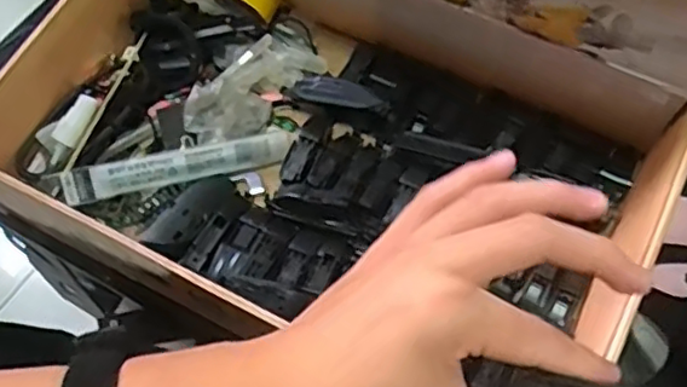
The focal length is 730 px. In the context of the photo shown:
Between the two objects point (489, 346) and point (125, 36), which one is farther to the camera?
point (125, 36)

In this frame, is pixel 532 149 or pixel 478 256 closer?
pixel 478 256

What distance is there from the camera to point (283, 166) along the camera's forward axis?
1.774ft

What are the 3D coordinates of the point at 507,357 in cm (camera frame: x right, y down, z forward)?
(5.8, 5.8, 25.8)

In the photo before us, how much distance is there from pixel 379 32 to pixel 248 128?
0.415 feet

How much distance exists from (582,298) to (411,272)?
0.843ft

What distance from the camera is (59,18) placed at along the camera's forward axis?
20.38 inches

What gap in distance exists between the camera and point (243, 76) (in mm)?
575

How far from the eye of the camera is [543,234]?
0.27m

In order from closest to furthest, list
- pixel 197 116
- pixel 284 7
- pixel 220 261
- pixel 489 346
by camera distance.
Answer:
pixel 489 346 < pixel 220 261 < pixel 197 116 < pixel 284 7

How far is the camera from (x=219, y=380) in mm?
263

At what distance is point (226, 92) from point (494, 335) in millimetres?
363

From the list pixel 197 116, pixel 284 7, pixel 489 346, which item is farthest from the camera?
pixel 284 7

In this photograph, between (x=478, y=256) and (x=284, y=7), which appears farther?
(x=284, y=7)

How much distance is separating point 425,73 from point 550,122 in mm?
103

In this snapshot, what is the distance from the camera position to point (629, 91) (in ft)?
1.85

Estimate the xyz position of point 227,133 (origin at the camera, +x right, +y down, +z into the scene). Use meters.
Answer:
(-0.088, -0.046, 0.556)

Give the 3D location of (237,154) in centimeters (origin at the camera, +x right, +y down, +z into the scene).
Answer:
(-8.0, -3.0, 54.9)

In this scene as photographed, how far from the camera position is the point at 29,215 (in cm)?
51.1

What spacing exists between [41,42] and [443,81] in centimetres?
29.5

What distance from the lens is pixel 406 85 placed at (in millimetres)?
576

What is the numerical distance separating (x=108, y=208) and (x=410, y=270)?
326 millimetres

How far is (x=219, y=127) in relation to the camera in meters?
0.56
